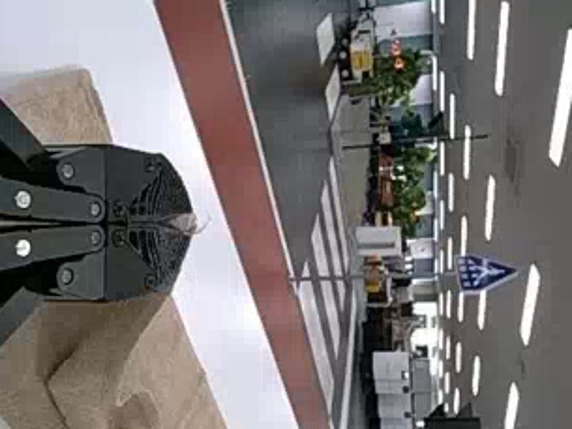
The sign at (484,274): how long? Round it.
47 cm end to end.
